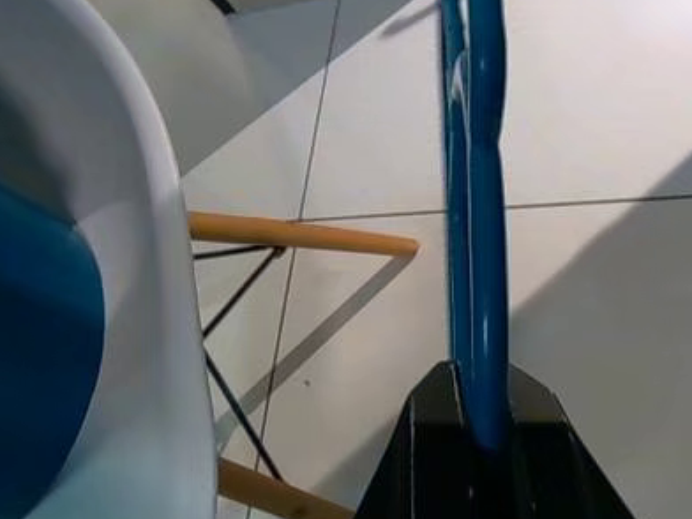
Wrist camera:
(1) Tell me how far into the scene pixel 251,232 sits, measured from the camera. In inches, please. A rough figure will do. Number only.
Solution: 27
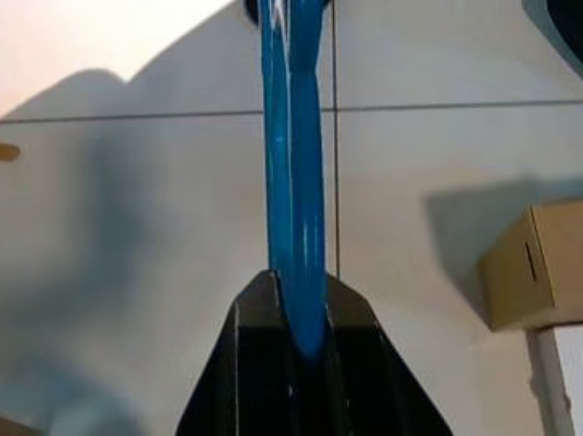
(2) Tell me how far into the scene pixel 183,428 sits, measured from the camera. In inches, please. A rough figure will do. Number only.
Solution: 3
